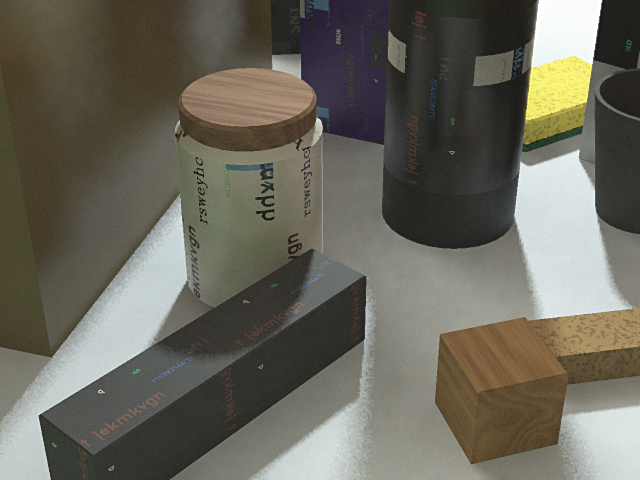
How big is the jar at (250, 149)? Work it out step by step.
Actual span ≈ 12.0 cm
Edge pixels: (243, 68), (261, 278)
Span in the image = √((261 − 243)² + (278 − 68)²) = 211 px
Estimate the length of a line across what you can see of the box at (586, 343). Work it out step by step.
Actual span ≈ 3.9 cm
Edge pixels: (583, 314), (591, 381)
Span in the image = √((591 − 583)² + (381 − 314)²) = 67 px
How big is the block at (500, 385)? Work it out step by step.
Actual span ≈ 6.5 cm
Edge pixels: (489, 324), (514, 453)
Span in the image = √((514 − 489)² + (453 − 324)²) = 131 px
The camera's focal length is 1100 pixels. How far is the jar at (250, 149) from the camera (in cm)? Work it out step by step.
Depth = focal length × actual span ÷ span in the image = 1100 × 12.0 ÷ 211 = 62.6 cm
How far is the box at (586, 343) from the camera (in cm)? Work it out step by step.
Depth = focal length × actual span ÷ span in the image = 1100 × 3.9 ÷ 67 = 64.0 cm
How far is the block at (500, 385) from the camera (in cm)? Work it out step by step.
Depth = focal length × actual span ÷ span in the image = 1100 × 6.5 ÷ 131 = 54.6 cm
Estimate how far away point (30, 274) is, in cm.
58.0
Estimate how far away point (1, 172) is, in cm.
54.7
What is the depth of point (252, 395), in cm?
55.8
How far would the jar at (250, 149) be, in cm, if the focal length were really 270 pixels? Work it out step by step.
Depth = focal length × actual span ÷ span in the image = 270 × 12.0 ÷ 211 = 15.4 cm
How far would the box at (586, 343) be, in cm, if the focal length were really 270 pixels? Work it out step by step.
Depth = focal length × actual span ÷ span in the image = 270 × 3.9 ÷ 67 = 15.7 cm
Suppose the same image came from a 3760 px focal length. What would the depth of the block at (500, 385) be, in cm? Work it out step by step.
Depth = focal length × actual span ÷ span in the image = 3760 × 6.5 ÷ 131 = 186.6 cm
